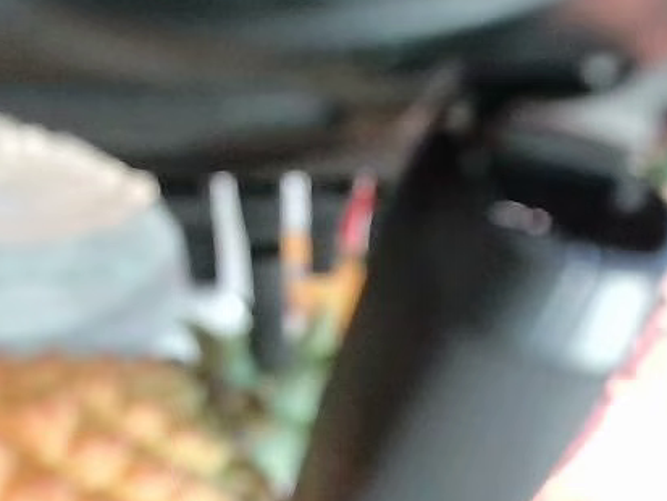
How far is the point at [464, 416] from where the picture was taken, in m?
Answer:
about 0.057 m
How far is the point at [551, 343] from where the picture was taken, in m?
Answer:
about 0.049 m
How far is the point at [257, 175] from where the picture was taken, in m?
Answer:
about 0.083 m
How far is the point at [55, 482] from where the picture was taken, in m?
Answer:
about 0.104 m
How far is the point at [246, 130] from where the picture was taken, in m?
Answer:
about 0.066 m
